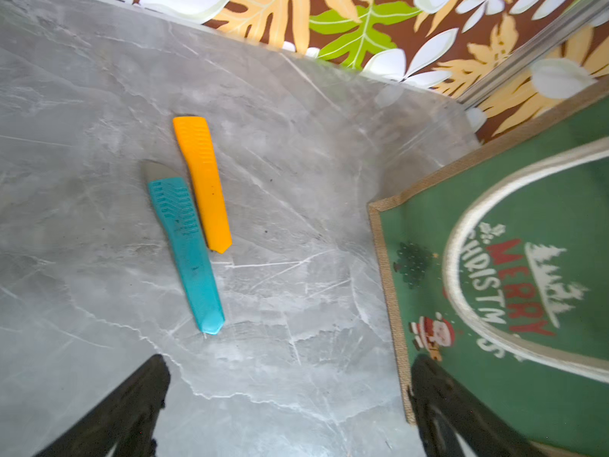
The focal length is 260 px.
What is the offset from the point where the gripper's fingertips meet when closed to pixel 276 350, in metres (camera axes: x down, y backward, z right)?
(0.063, -0.155, -0.022)

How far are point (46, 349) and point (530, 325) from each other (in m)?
0.374

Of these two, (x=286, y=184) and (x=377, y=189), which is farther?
(x=377, y=189)

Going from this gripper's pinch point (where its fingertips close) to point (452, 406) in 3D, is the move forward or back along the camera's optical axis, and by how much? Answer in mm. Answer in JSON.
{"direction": "back", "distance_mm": 19}

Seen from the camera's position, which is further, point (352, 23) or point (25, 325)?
point (352, 23)

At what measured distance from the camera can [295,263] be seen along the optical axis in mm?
290

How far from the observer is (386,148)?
0.442 metres

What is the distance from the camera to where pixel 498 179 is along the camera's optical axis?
25.3 centimetres

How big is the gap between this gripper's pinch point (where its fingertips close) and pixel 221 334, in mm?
158

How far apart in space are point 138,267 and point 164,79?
0.202 m

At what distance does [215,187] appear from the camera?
0.255 metres

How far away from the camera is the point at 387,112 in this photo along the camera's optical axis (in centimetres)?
47.9

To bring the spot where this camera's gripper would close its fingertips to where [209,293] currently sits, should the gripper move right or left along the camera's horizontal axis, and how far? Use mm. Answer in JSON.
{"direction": "left", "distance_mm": 80}

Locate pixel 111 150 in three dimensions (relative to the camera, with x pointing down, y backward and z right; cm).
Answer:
(-6.9, -23.0, -18.3)

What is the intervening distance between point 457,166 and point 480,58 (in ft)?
1.483

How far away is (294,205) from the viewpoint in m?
0.313

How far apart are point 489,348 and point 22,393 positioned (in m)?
0.367

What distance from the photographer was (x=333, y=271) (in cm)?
31.2

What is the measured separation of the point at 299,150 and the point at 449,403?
308 mm

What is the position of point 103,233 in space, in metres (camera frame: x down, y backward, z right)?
(0.004, -0.208, -0.172)

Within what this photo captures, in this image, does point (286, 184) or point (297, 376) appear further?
point (286, 184)

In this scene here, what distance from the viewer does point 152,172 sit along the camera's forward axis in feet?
0.783

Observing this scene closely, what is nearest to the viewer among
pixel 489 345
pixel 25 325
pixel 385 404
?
pixel 25 325

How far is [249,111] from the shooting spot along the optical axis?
324 millimetres

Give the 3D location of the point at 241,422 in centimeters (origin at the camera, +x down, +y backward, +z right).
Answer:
(15.6, -21.7, -5.5)

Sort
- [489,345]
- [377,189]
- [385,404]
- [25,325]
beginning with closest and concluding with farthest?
1. [25,325]
2. [489,345]
3. [385,404]
4. [377,189]

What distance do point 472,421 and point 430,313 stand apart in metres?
0.256
